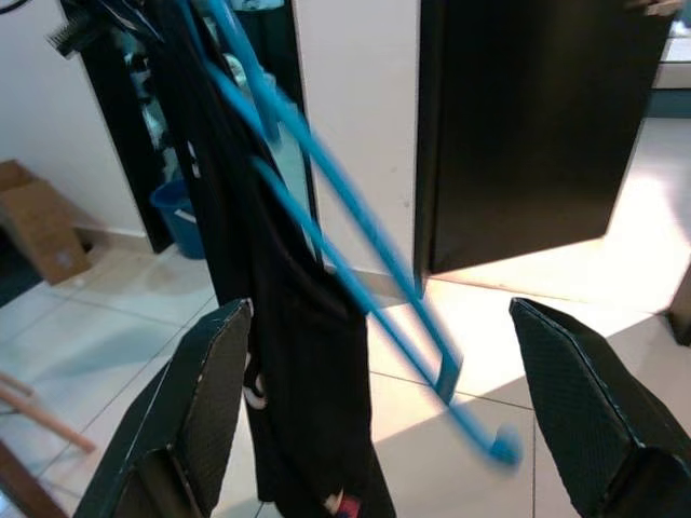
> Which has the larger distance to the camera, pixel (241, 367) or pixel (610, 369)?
pixel (241, 367)
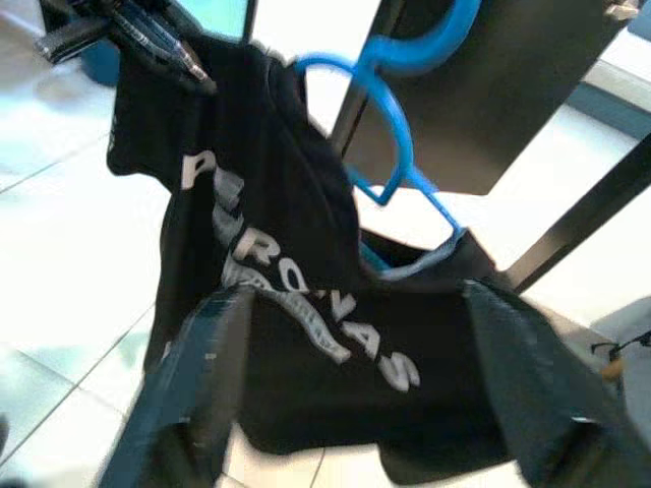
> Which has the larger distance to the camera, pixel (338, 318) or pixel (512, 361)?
pixel (338, 318)
